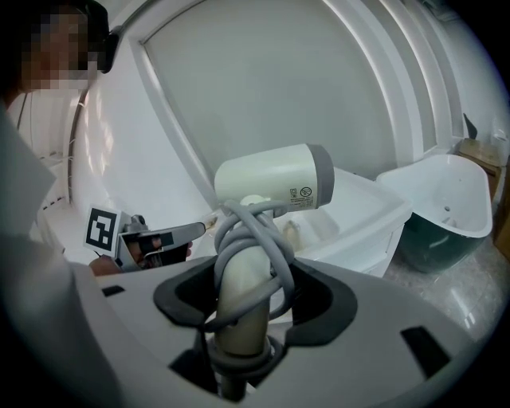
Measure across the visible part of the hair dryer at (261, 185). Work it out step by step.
Actual size: about 10.9 cm
Edges: (216, 195), (333, 170)
Size in the image = sqrt((333 - 216)^2 + (195 - 170)^2) = 120 px
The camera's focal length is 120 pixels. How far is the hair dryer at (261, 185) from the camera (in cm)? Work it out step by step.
Distance = focal length * actual size / size in the image = 120 * 10.9 / 120 = 10.9 cm
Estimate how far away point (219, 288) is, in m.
0.068
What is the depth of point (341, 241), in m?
0.245
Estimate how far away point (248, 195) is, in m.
0.107
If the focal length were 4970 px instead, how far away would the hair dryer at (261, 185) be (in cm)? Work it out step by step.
Distance = focal length * actual size / size in the image = 4970 * 10.9 / 120 = 451.4 cm
